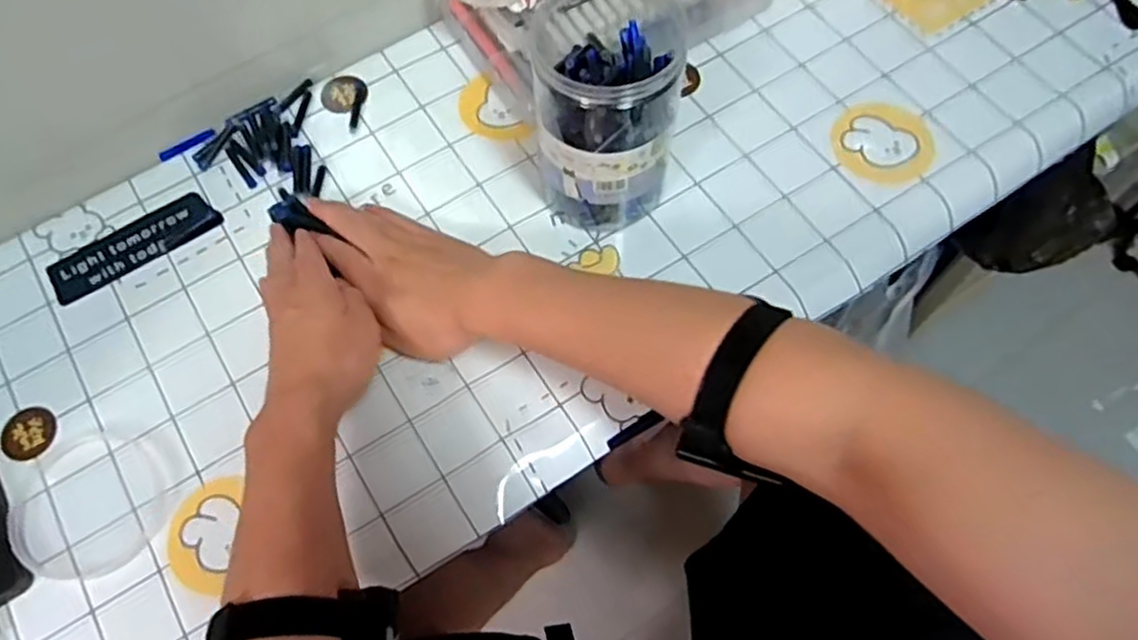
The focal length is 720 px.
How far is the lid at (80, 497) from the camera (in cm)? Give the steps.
Endpoints: (10, 508), (169, 508)
True span ≈ 11.0 cm
Apparent span = 169 - 10 = 159 px
Distance from the camera = focal length · true span / apparent span = 720 · 11.0 / 159 = 49.8 cm
